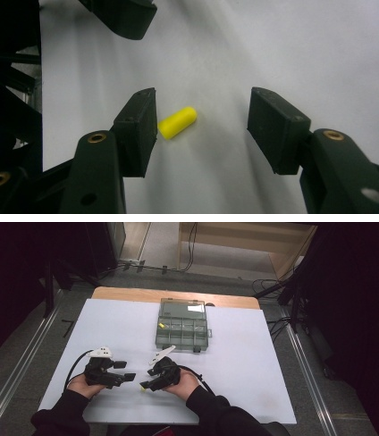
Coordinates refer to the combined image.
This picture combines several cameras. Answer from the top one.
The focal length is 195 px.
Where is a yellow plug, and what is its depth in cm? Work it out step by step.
Position in the image: (177, 122)
Endpoints: (161, 132), (195, 109)
Apparent size = √((195 - 161)² + (132 - 109)²) = 41 px
Actual size ≈ 2.5 cm
Distance = focal length · actual size / apparent size = 195 · 2.5 / 41 = 11.9 cm
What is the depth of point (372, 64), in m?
0.110
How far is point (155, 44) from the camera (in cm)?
15.9
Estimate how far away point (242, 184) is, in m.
0.104
